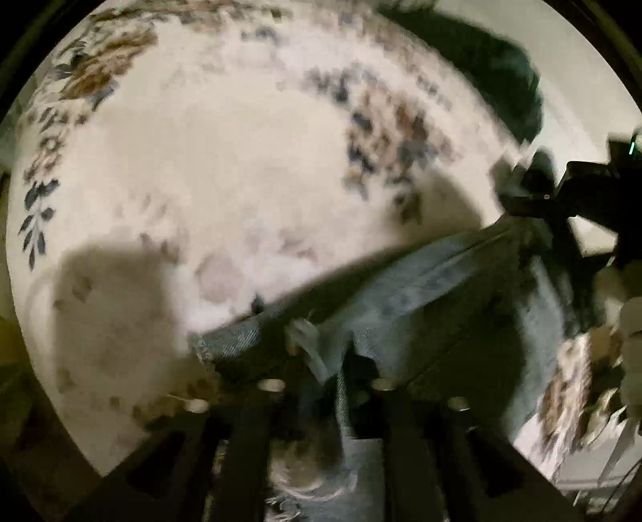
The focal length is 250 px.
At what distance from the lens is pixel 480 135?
22.08 inches

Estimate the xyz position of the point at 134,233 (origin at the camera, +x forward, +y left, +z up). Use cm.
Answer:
(17.3, 17.0, 3.4)

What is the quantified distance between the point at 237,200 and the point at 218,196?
2.0cm

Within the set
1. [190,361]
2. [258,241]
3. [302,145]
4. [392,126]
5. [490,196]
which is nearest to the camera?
[190,361]

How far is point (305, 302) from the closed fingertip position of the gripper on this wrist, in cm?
8.4

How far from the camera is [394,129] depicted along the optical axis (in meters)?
0.350

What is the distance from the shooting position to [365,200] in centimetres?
27.1

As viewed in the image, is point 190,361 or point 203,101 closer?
point 190,361

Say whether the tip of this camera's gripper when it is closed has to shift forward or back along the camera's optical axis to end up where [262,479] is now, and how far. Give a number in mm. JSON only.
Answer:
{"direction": "back", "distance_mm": 89}

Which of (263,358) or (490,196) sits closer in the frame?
(263,358)

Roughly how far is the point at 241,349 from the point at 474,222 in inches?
15.61

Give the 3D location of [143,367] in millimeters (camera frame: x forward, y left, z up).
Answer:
(147, 143, -76)

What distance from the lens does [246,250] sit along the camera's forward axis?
0.699 ft

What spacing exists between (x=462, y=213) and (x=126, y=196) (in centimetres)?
45.5

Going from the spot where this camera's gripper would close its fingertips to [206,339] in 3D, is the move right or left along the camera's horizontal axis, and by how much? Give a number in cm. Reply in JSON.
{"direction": "left", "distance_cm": 9.2}

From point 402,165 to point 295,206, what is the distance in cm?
18.7

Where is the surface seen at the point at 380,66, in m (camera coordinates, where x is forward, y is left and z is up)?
(0.452, -0.149, 0.522)

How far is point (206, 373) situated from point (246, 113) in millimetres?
289

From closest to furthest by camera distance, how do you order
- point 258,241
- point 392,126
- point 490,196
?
point 258,241
point 392,126
point 490,196

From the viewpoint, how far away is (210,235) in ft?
0.667

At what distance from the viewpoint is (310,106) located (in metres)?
0.291

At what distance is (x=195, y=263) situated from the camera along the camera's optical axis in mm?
190

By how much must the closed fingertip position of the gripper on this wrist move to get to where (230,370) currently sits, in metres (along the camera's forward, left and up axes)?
(0.045, 0.073, -0.044)

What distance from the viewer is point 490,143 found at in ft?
1.911

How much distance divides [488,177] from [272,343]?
23.11 inches

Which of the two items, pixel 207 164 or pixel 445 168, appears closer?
pixel 207 164

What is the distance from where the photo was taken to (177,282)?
17.9 centimetres
